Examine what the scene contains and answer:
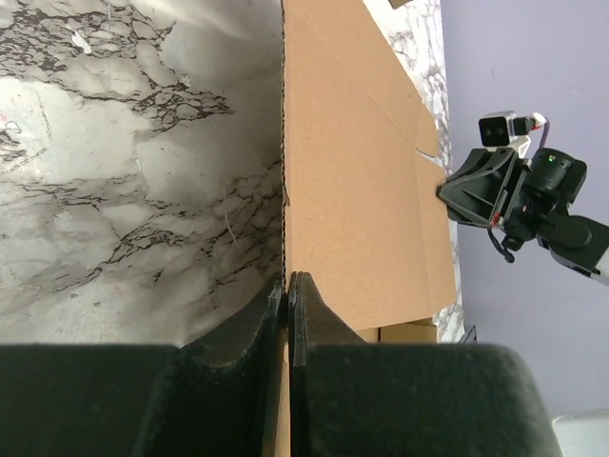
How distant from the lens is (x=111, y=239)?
0.570 ft

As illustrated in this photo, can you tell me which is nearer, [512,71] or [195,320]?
[195,320]

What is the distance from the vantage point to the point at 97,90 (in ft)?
0.56

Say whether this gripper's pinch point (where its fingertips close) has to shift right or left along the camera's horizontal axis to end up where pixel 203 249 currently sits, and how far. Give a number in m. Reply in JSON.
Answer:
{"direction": "left", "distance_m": 0.054}

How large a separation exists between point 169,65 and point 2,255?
124 mm

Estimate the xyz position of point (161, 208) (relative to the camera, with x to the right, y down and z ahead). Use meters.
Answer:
(-0.077, -0.013, 0.195)

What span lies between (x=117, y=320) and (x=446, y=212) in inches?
15.45

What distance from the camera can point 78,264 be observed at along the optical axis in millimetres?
161

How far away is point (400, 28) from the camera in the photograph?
0.49 metres

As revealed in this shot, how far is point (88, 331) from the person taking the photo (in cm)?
16.4

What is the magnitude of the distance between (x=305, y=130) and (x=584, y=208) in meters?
0.63

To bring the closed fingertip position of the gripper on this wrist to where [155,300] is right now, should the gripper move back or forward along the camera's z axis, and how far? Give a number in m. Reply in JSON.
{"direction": "forward", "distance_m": 0.042}

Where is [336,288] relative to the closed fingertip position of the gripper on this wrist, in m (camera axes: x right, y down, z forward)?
(0.024, 0.014, 0.074)

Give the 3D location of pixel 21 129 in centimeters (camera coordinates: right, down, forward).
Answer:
(-11.3, -4.1, 14.6)

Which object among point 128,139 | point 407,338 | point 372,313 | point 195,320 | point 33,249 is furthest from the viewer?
point 407,338

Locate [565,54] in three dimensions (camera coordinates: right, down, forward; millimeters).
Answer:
(423, -293, 605)

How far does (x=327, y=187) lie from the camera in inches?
8.93

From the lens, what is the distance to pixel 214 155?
0.23 metres

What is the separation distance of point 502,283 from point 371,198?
56.0 cm

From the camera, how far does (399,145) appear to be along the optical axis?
1.181 ft

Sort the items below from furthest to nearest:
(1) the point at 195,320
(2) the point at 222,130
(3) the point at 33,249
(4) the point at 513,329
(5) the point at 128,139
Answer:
(4) the point at 513,329, (2) the point at 222,130, (1) the point at 195,320, (5) the point at 128,139, (3) the point at 33,249

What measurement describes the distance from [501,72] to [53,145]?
72.0 centimetres

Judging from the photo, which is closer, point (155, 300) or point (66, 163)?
point (66, 163)

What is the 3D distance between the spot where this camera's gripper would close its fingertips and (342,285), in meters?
0.09

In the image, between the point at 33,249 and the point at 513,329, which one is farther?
the point at 513,329

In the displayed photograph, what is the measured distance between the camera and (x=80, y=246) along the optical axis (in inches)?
6.39

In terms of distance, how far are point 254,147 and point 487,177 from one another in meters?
0.32
